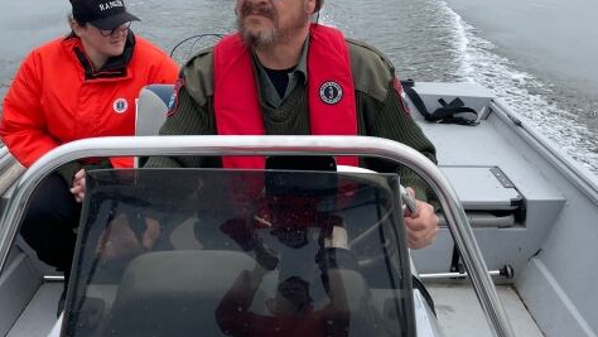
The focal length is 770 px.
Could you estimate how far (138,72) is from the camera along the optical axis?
9.14ft

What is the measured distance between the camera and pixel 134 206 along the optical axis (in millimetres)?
1269

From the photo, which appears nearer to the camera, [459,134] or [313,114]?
[313,114]

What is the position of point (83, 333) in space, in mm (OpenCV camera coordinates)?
(-345, 266, 1220)

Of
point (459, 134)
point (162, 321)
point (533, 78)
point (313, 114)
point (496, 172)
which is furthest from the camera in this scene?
point (533, 78)

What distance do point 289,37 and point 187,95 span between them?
315 mm

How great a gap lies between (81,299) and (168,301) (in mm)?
147

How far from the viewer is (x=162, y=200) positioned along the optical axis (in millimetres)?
1259

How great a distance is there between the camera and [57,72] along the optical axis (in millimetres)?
2688

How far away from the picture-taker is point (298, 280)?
4.05 ft

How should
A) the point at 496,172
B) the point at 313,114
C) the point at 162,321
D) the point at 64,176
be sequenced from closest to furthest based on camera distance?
the point at 162,321
the point at 313,114
the point at 64,176
the point at 496,172

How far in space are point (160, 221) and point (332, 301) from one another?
31 centimetres

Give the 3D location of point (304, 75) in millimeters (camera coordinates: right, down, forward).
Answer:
(14, -237, 1962)

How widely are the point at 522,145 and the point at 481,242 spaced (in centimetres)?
75

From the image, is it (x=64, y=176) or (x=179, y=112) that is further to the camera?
(x=64, y=176)

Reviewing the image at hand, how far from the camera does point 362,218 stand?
127 cm

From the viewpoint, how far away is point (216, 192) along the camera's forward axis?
1258 mm

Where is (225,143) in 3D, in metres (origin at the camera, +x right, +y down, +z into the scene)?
(-0.11, -0.04, 1.19)

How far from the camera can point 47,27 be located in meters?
8.83

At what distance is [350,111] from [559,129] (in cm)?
427

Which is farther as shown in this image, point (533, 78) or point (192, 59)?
point (533, 78)

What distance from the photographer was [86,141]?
3.95 feet

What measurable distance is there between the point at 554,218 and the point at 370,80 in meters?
1.40
